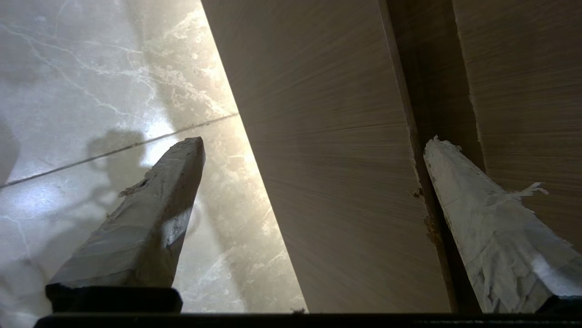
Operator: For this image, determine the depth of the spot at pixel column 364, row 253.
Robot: 21.5 cm
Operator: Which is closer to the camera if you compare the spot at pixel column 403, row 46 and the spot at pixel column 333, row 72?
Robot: the spot at pixel column 403, row 46
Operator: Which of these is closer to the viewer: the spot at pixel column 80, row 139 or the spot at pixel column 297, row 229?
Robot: the spot at pixel column 297, row 229
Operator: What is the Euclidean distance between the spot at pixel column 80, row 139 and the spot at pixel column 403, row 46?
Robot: 50.8 cm
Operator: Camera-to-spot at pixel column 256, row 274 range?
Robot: 58.8 cm
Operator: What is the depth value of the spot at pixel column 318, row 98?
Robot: 19.7 cm
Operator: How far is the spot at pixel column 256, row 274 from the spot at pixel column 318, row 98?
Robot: 48.0 cm
